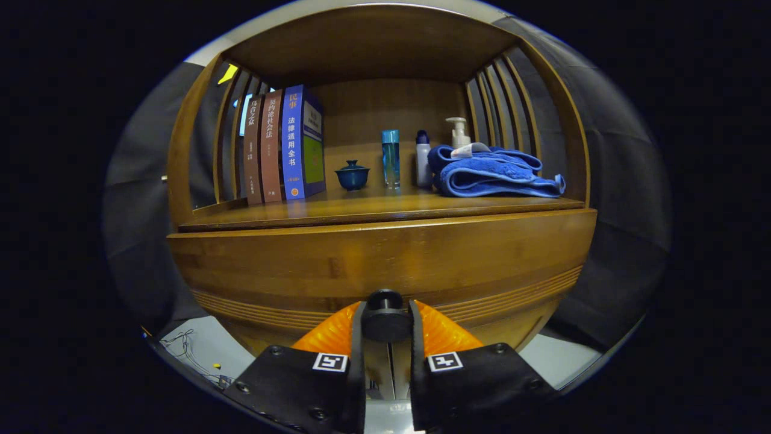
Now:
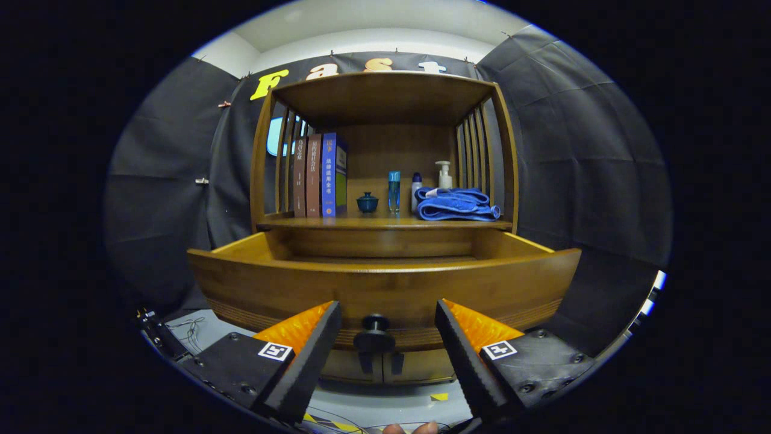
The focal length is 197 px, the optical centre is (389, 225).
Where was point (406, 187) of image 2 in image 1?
[408, 151]
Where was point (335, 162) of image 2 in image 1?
[301, 122]
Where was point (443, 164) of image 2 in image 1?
[457, 121]
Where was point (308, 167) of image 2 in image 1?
[262, 134]
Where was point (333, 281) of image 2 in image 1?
moved
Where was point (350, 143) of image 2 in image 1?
[327, 103]
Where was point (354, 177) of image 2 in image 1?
[333, 144]
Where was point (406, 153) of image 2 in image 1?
[402, 111]
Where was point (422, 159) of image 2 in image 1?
[425, 119]
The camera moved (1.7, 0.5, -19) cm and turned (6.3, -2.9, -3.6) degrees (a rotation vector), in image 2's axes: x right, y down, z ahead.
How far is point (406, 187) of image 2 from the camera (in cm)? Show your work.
In image 1: (408, 151)
Lens distortion: too large to triangulate
Depth by eye: about 66.9 cm
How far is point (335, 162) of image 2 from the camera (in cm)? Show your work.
In image 1: (301, 122)
Lens distortion: too large to triangulate
Depth by eye: about 50.6 cm
